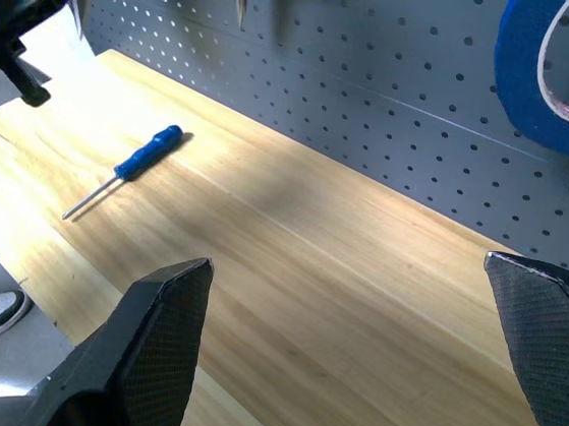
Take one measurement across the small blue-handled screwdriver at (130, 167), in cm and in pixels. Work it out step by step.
Real size ≈ 15.7 cm
Opposite edges: (63, 219), (180, 129)
Size in the image = √((180 - 63)² + (219 - 129)²) = 148 px
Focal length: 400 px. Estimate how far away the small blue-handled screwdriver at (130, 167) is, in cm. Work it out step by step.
Distance from the camera = focal length · real size / size in the image = 400 · 15.7 / 148 = 42.4 cm
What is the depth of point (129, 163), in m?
0.430
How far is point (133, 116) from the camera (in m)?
0.502
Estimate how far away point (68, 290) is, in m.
0.355
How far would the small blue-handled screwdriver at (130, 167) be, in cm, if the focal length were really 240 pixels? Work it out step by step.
Distance from the camera = focal length · real size / size in the image = 240 · 15.7 / 148 = 25.5 cm
